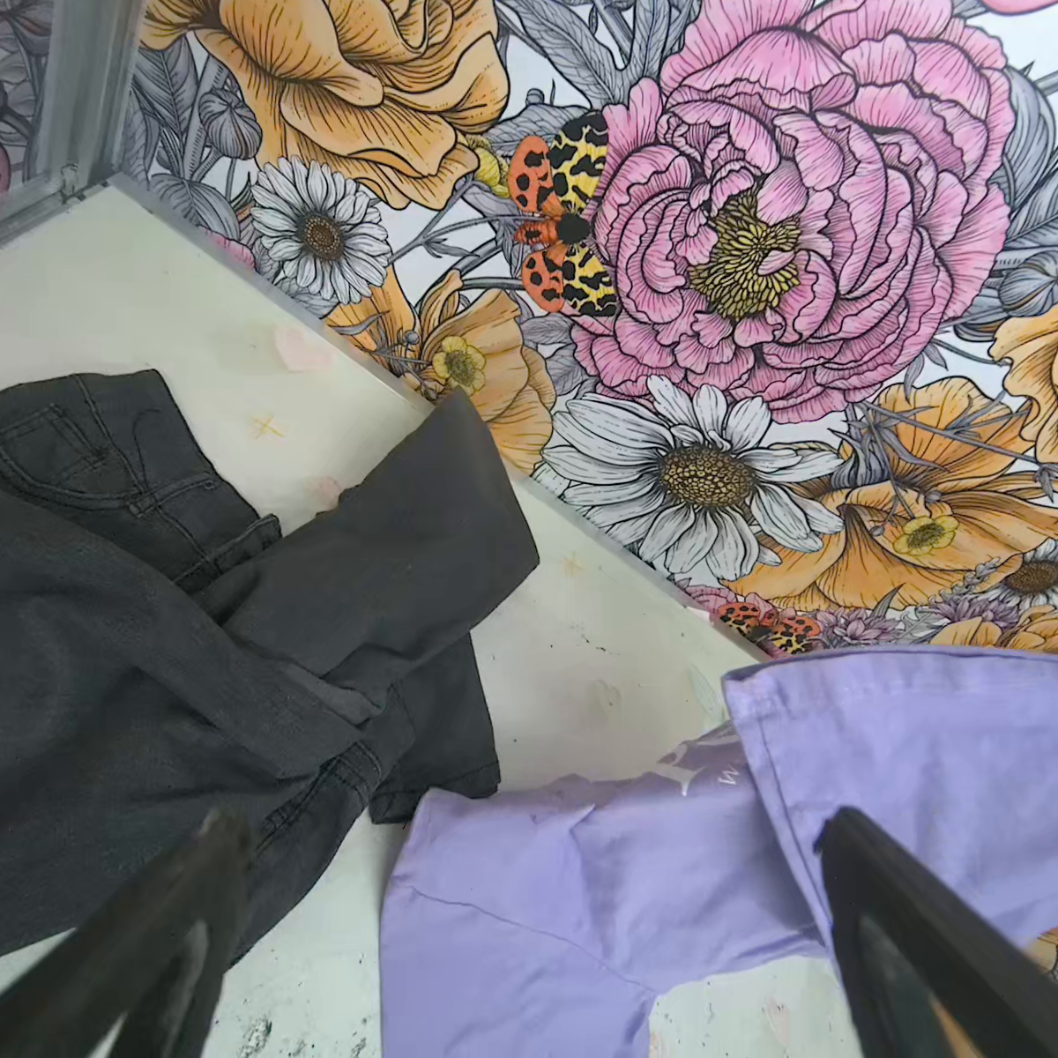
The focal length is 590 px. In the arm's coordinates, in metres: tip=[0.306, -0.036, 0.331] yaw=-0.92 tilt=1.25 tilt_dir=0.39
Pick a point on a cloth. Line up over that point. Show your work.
Cloth: at (577, 894)
Spot straight below the gripper: (124, 982)
Offset right in the image ≈ 0.179 m
Offset up in the image ≈ 0.033 m
Image right, in the arm's axes = (cos(yaw), sin(yaw)) = (cos(-0.92), sin(-0.92)) = (0.606, -0.796)
Image up, in the arm's axes = (-sin(yaw), cos(yaw)) = (0.796, 0.606)
Move = offset right × image right + offset up × image up = 0.179 × (0.606, -0.796) + 0.033 × (0.796, 0.606) = (0.135, -0.122) m
New position = tip + move = (0.306, -0.036) + (0.135, -0.122) = (0.441, -0.158) m
Length of the move = √(0.135² + (-0.122)²) = 0.182 m
Lined up before the move (within 0.02 m)? 0.182 ≥ 0.02, so no
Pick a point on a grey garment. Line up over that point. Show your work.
Grey garment: at (60, 655)
Spot straight below the gripper: (124, 982)
Offset right in the image ≈ -0.081 m
Offset up in the image ≈ 0.108 m
Image right, in the arm's axes = (cos(yaw), sin(yaw)) = (cos(-0.92), sin(-0.92)) = (0.606, -0.796)
Image up, in the arm's axes = (-sin(yaw), cos(yaw)) = (0.796, 0.606)
Move = offset right × image right + offset up × image up = -0.081 × (0.606, -0.796) + 0.108 × (0.796, 0.606) = (0.037, 0.130) m
New position = tip + move = (0.306, -0.036) + (0.037, 0.130) = (0.343, 0.094) m
Length of the move = √(0.037² + 0.130²) = 0.135 m
Lined up before the move (within 0.02 m)? 0.135 ≥ 0.02, so no
